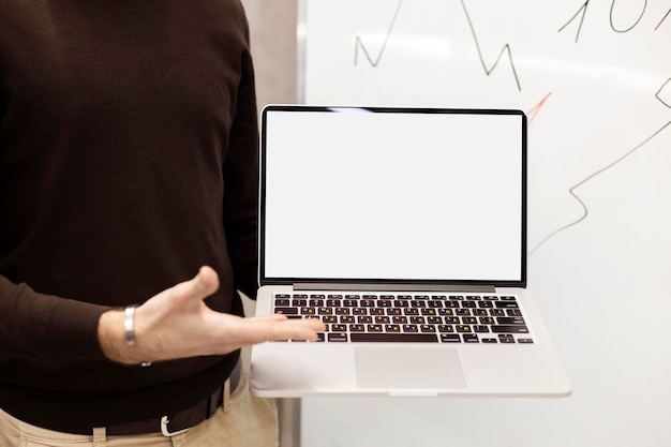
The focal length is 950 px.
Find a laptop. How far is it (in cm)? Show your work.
Position in the image: (398, 256)
Edges: (308, 105), (481, 395)
Size in pixels = sqrt((481 - 308)**2 + (395 - 105)**2) = 338 px
Actual size ~ 40.1 cm
Depth = focal length * actual size / size in pixels = 950 * 40.1 / 338 = 112.7 cm
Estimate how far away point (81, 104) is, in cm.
94.5
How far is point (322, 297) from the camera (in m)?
1.105
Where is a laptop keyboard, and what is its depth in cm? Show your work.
Position in the image: (412, 316)
Edges: (274, 310), (525, 323)
Size in pixels = sqrt((525 - 274)**2 + (323 - 310)**2) = 251 px
Actual size ~ 28.5 cm
Depth = focal length * actual size / size in pixels = 950 * 28.5 / 251 = 107.9 cm
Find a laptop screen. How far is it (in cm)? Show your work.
Position in the image: (392, 194)
Edges: (262, 192), (525, 200)
Size in pixels = sqrt((525 - 262)**2 + (200 - 192)**2) = 263 px
Actual size ~ 31.5 cm
Depth = focal length * actual size / size in pixels = 950 * 31.5 / 263 = 113.8 cm
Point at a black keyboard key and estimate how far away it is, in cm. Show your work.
Position in the image: (394, 338)
Edges: (351, 337), (437, 338)
Size in pixels = sqrt((437 - 351)**2 + (338 - 337)**2) = 86 px
Actual size ~ 9.5 cm
Depth = focal length * actual size / size in pixels = 950 * 9.5 / 86 = 104.9 cm
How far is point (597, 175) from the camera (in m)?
1.240
